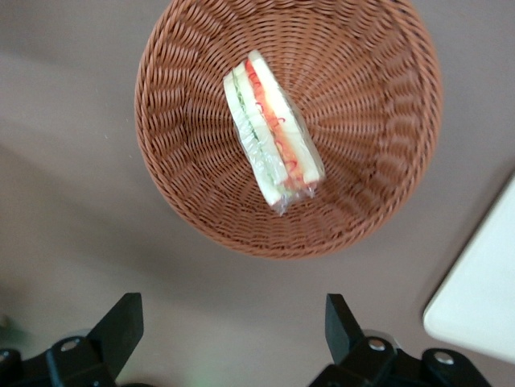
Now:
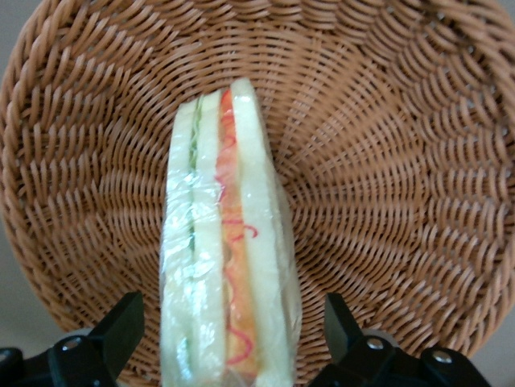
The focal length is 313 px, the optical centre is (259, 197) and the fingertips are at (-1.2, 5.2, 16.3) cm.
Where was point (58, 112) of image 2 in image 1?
[161, 105]
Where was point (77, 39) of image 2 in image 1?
[164, 60]
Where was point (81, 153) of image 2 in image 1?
[175, 127]
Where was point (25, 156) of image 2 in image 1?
[152, 133]
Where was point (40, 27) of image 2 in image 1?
[148, 61]
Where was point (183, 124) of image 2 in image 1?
[229, 86]
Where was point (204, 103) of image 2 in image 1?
[236, 71]
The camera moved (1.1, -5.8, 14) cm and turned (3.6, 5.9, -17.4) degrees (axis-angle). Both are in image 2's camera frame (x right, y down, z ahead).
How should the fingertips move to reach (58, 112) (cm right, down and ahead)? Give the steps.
In image 1: (161, 105)
Lens distortion: small
Corrected for the turn = (161, 105) rotated by (-3.6, -5.9, 17.4) degrees = (157, 93)
Shift in x = 157 - 58 = 99 px
Pixels from centre = 157 - 259 = -102 px
Depth = (focal length * move right - pixels from centre * move ahead) / shift = (313 * 1.1 - (-102) * 14) / 99 = (344.3 - (-1428)) / 99 = 1772.3 / 99 = 17.9 cm
Right of the camera = (x - centre x) * depth / focal length = (58 - 259) * 17.9 / 313 = -11.5 cm
Down from the camera = (y - centre y) * depth / focal length = (112 - 197) * 17.9 / 313 = -4.9 cm
From the fingertips = (right, down, depth) - fingertips = (-11.5, -4.9, 17.9) - (-1.2, 5.2, 16.3) = (-10.3, -10.1, 1.6) cm
Between the fingers? no
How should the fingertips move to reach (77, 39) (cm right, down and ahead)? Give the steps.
In image 1: (164, 60)
Lens distortion: small
Corrected for the turn = (164, 60) rotated by (-3.6, -5.9, 17.4) degrees = (175, 52)
Shift in x = 175 - 77 = 98 px
Pixels from centre = 175 - 259 = -84 px
Depth = (focal length * move right - pixels from centre * move ahead) / shift = (313 * 1.1 - (-84) * 14) / 98 = (344.3 - (-1176)) / 98 = 1520.3 / 98 = 15.5 cm
Right of the camera = (x - centre x) * depth / focal length = (77 - 259) * 15.5 / 313 = -9.0 cm
Down from the camera = (y - centre y) * depth / focal length = (39 - 197) * 15.5 / 313 = -7.8 cm
From the fingertips = (right, down, depth) - fingertips = (-9.0, -7.8, 15.5) - (-1.2, 5.2, 16.3) = (-7.8, -13.0, -0.8) cm
Between the fingers? no
